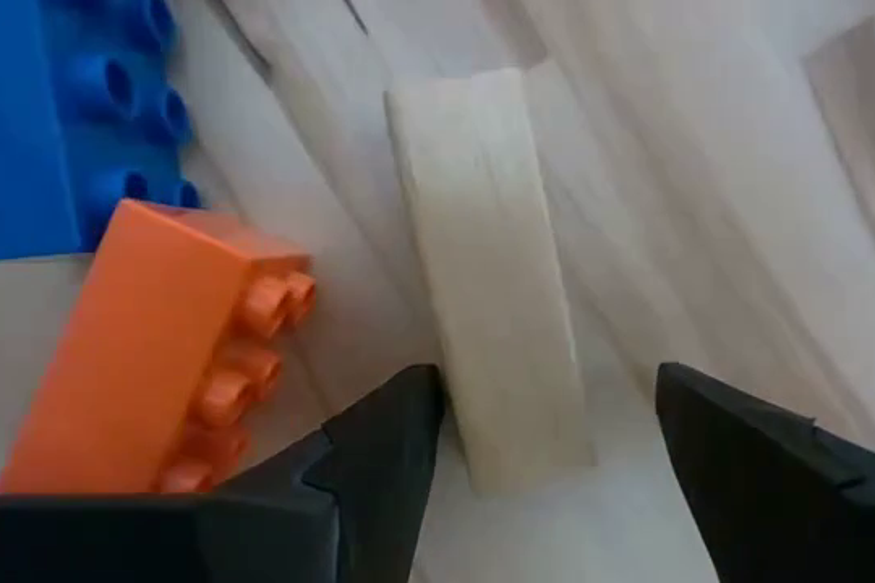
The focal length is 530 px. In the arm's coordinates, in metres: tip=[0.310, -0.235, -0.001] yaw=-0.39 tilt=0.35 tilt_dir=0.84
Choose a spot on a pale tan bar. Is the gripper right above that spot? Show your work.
Pale tan bar: at (490, 277)
Going straight down, the gripper lands at: (556, 383)
Error right in the image: about -0.015 m
Error up in the image: about 0.021 m
Image right, in the arm's axes = (cos(yaw), sin(yaw)) = (cos(-0.39), sin(-0.39)) = (0.925, -0.380)
Image up, in the arm's axes = (-sin(yaw), cos(yaw)) = (0.380, 0.925)
Move = error right * image right + error up * image up = -0.015 * (0.925, -0.380) + 0.021 * (0.380, 0.925) = (-0.006, 0.025) m
Goal = tip + move = (0.310, -0.235) + (-0.006, 0.025) = (0.304, -0.210) m
Length of the move = sqrt((-0.006)^2 + 0.025^2) = 0.026 m
Lined up (within 0.02 m)? 0.026 >= 0.02, so no
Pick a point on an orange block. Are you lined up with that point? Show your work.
Orange block: at (157, 357)
Going straight down, the gripper lands at: (556, 383)
Error right in the image: about -0.063 m
Error up in the image: about 0.010 m
Image right, in the arm's axes = (cos(yaw), sin(yaw)) = (cos(-0.39), sin(-0.39)) = (0.925, -0.380)
Image up, in the arm's axes = (-sin(yaw), cos(yaw)) = (0.380, 0.925)
Move = error right * image right + error up * image up = -0.063 * (0.925, -0.380) + 0.010 * (0.380, 0.925) = (-0.054, 0.033) m
Goal = tip + move = (0.310, -0.235) + (-0.054, 0.033) = (0.256, -0.202) m
Length of the move = sqrt((-0.054)^2 + 0.033^2) = 0.063 m
Lined up (within 0.02 m)? 0.063 >= 0.02, so no
